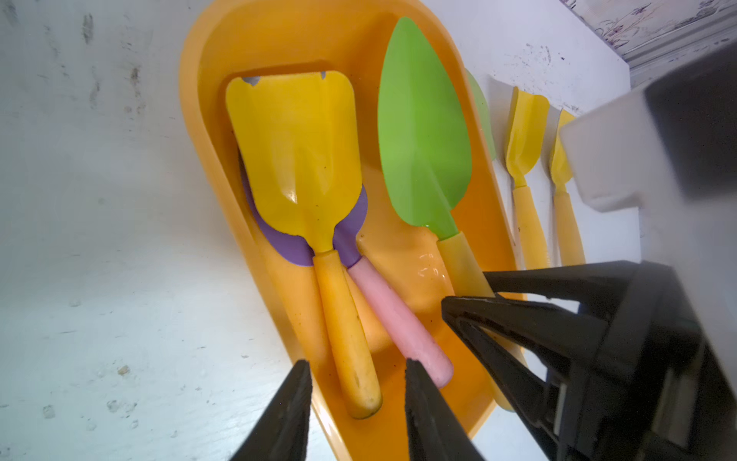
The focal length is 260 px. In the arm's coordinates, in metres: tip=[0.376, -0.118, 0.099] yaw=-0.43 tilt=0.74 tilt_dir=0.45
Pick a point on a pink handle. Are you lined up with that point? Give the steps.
Pink handle: at (394, 319)
Going straight down, the gripper lands at: (296, 318)
Offset right in the image ≈ 0.054 m
Offset up in the image ≈ 0.000 m
Image right, in the arm's axes = (cos(yaw), sin(yaw)) = (cos(-0.43), sin(-0.43)) = (0.909, -0.417)
Image up, in the arm's axes = (-sin(yaw), cos(yaw)) = (0.417, 0.909)
Move = offset right · image right + offset up · image up = 0.054 · (0.909, -0.417) + 0.000 · (0.417, 0.909) = (0.049, -0.023) m
New position = tip + move = (0.376, -0.118) + (0.049, -0.023) = (0.425, -0.141) m
Length of the move = √(0.049² + (-0.023)²) = 0.054 m
Lined up (within 0.02 m)? 0.054 ≥ 0.02, so no
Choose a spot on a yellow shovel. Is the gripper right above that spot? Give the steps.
Yellow shovel: at (295, 151)
Going straight down, the gripper lands at: (296, 318)
Offset right in the image ≈ -0.014 m
Offset up in the image ≈ 0.090 m
Image right, in the arm's axes = (cos(yaw), sin(yaw)) = (cos(-0.43), sin(-0.43)) = (0.909, -0.417)
Image up, in the arm's axes = (-sin(yaw), cos(yaw)) = (0.417, 0.909)
Move = offset right · image right + offset up · image up = -0.014 · (0.909, -0.417) + 0.090 · (0.417, 0.909) = (0.025, 0.088) m
New position = tip + move = (0.376, -0.118) + (0.025, 0.088) = (0.401, -0.030) m
Length of the move = √(0.025² + 0.088²) = 0.091 m
Lined up (within 0.02 m)? 0.091 ≥ 0.02, so no
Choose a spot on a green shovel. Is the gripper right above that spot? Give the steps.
Green shovel: at (423, 132)
Going straight down, the gripper lands at: (296, 318)
Offset right in the image ≈ 0.049 m
Offset up in the image ≈ 0.103 m
Image right, in the arm's axes = (cos(yaw), sin(yaw)) = (cos(-0.43), sin(-0.43)) = (0.909, -0.417)
Image up, in the arm's axes = (-sin(yaw), cos(yaw)) = (0.417, 0.909)
Move = offset right · image right + offset up · image up = 0.049 · (0.909, -0.417) + 0.103 · (0.417, 0.909) = (0.087, 0.073) m
New position = tip + move = (0.376, -0.118) + (0.087, 0.073) = (0.463, -0.045) m
Length of the move = √(0.087² + 0.073²) = 0.114 m
Lined up (within 0.02 m)? 0.114 ≥ 0.02, so no
